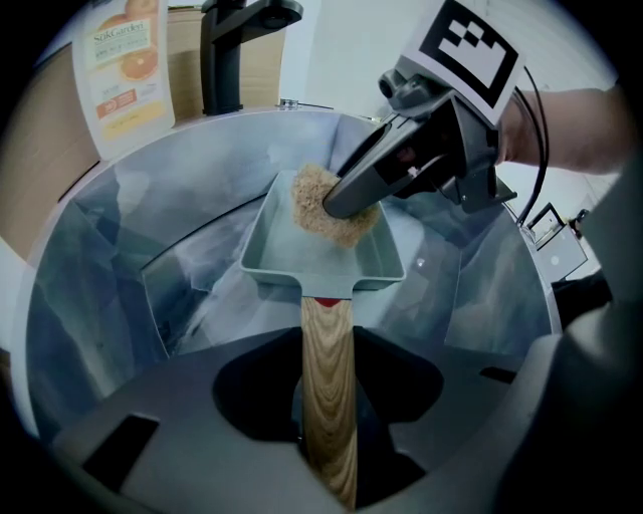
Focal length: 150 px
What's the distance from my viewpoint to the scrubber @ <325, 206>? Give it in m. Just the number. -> 0.135
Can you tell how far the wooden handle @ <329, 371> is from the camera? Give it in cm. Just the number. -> 8.0
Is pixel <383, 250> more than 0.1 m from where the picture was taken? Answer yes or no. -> yes
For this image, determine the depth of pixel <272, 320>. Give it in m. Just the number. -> 0.136
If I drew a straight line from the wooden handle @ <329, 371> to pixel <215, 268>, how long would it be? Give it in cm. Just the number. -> 16.4
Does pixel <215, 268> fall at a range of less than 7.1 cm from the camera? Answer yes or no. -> no
